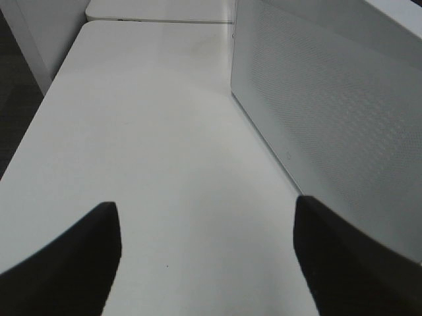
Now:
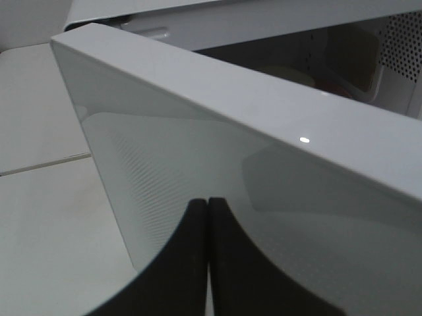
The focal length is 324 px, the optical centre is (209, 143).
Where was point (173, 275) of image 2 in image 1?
on the gripper
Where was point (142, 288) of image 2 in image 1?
on the gripper
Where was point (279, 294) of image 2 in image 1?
on the gripper
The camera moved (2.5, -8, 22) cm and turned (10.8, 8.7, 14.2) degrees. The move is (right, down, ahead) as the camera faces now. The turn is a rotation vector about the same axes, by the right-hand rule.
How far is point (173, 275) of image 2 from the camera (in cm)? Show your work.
Same point in image 1: it moves with the camera, so can't triangulate
Depth by eye ≈ 7.2 cm
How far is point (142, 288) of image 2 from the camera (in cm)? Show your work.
Same point in image 1: it moves with the camera, so can't triangulate
Depth by eye ≈ 6.7 cm
